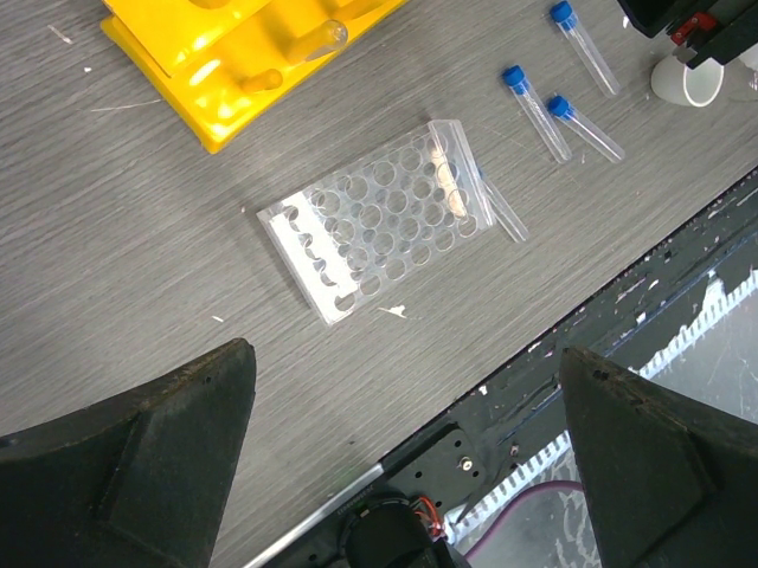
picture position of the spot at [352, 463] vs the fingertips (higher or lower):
lower
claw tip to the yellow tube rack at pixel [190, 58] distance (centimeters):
14.3
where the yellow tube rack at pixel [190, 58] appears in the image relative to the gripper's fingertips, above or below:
above
